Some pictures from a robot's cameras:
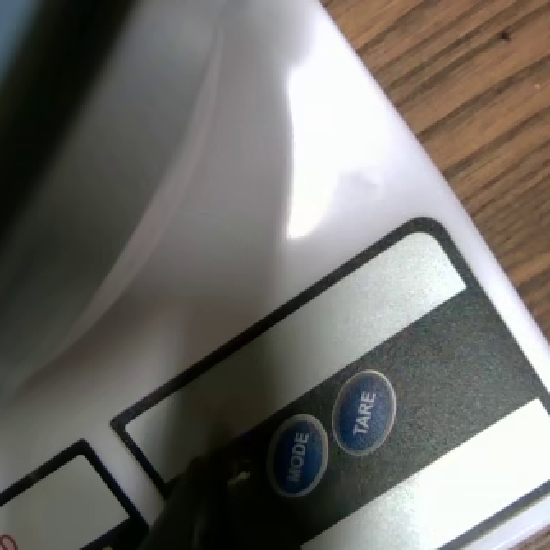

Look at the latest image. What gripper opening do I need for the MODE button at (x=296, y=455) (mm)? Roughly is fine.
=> Around 10 mm.
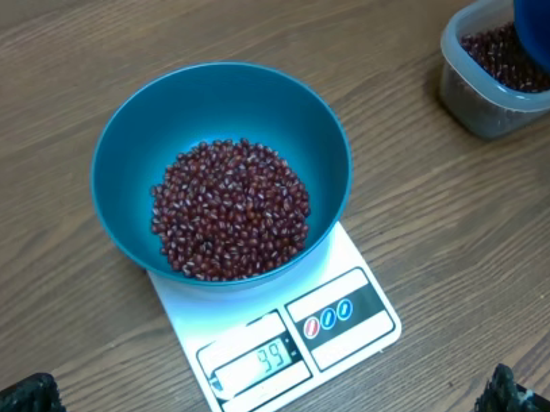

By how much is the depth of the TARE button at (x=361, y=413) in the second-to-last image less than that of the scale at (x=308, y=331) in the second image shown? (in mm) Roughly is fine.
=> 232 mm.
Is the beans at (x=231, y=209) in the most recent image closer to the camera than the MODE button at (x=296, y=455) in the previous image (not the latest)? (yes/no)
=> No.
